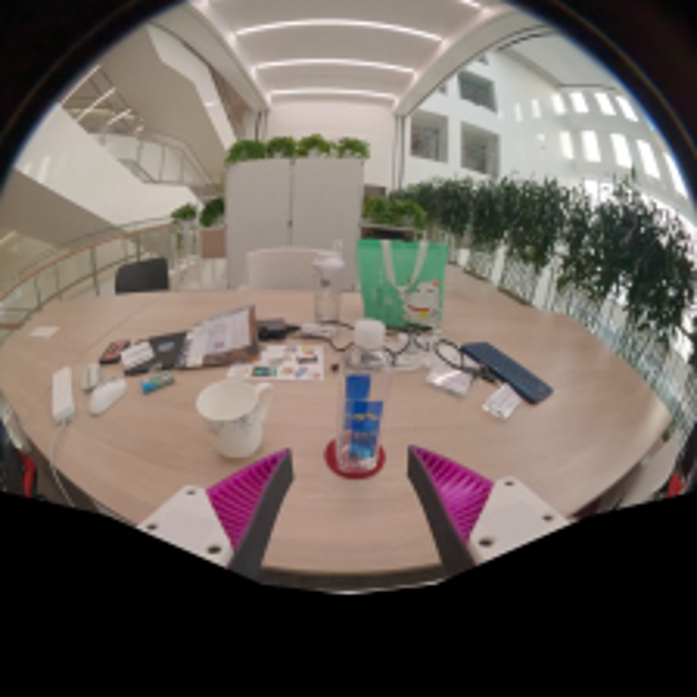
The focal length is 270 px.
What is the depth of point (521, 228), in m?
2.470
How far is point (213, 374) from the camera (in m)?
0.539
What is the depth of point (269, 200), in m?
2.456
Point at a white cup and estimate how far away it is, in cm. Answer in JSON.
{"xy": [234, 427], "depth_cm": 31.4}
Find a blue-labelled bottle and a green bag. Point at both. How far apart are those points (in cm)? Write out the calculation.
Blue-labelled bottle: pixel (365, 365), depth ≈ 26.3 cm
Green bag: pixel (402, 284), depth ≈ 75.2 cm
Offset across the image ≈ 23.8 cm
Depth offset = 75.2 - 26.3 = 48.9 cm
Distance = √(offset across the image² + depth offset²) = √(23.8² + 48.9²) = 54.4 cm
